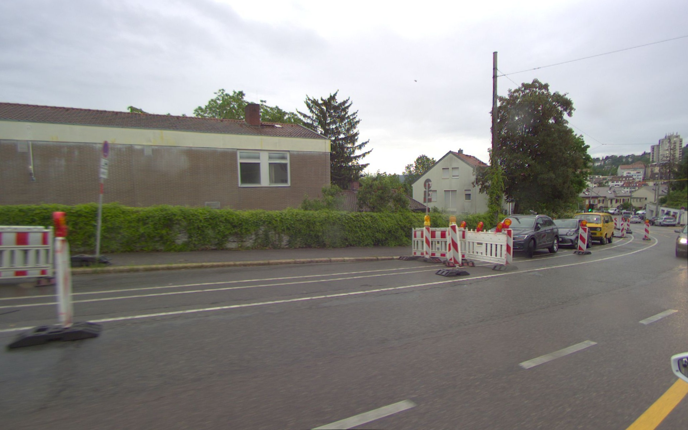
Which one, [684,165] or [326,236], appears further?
[684,165]

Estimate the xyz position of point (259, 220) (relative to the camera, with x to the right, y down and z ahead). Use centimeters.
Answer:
(-305, 9, 1234)

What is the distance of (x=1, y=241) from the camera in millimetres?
6840

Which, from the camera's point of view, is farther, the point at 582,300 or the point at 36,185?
the point at 36,185

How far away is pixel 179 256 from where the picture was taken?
9623mm

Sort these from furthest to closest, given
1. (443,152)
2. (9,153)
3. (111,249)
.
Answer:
(443,152), (9,153), (111,249)

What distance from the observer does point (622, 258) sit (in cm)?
1298

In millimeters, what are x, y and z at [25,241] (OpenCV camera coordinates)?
(-6378, 450, 7015)

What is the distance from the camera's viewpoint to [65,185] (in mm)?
16998

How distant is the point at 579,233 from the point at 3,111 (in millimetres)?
27986

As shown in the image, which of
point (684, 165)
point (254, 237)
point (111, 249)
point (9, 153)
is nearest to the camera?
point (111, 249)

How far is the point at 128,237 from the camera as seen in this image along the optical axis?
34.2 ft

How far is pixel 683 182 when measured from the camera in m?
74.6

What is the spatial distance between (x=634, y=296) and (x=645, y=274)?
330 centimetres

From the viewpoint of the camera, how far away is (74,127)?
17.0 m

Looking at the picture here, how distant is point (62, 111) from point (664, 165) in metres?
89.5

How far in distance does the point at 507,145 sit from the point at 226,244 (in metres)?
33.6

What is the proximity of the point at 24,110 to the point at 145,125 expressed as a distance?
6.04 m

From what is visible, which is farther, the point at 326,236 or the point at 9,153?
the point at 9,153

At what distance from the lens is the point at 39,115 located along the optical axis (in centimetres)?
1796

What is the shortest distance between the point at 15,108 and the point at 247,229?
53.8 feet

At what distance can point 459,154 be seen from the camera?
147ft

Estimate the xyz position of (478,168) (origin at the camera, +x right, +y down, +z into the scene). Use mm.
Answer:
(14430, -5196, 38571)
